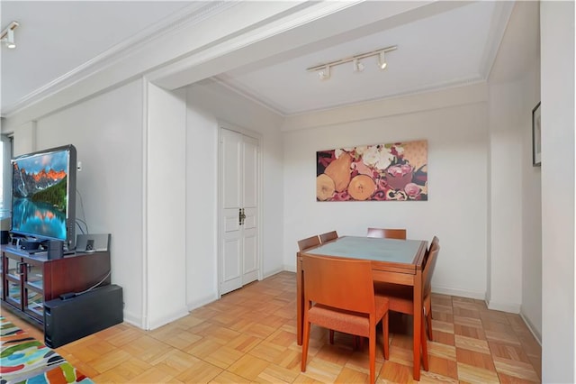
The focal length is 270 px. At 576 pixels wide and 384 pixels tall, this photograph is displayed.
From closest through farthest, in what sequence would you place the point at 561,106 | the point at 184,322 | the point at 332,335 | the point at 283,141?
the point at 561,106, the point at 332,335, the point at 184,322, the point at 283,141

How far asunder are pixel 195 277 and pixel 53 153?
74.6 inches

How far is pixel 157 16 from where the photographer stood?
2.14 meters

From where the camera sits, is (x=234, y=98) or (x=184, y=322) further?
(x=234, y=98)

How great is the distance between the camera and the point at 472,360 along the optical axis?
2021mm

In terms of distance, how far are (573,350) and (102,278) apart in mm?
3503

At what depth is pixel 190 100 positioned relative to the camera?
305 cm

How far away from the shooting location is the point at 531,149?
98.3 inches

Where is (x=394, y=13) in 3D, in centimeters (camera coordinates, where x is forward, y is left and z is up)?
(159, -63, 104)

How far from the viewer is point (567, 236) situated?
45.3 inches

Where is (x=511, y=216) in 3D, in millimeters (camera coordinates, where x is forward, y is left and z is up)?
(2842, -2348, -260)

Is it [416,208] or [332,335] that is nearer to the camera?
[332,335]

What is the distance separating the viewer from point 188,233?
3.00 metres

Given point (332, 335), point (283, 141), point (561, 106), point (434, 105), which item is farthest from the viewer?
point (283, 141)

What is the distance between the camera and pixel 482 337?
7.70 feet

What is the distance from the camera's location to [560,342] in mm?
1218

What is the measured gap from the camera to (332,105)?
4098 millimetres

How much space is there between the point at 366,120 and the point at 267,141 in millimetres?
1544

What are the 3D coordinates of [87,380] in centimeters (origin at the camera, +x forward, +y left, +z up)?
(182, 134, -127)

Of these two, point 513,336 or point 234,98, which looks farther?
point 234,98

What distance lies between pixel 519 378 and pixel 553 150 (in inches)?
61.6

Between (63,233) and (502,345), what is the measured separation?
3.96 meters

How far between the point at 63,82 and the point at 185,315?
308 cm
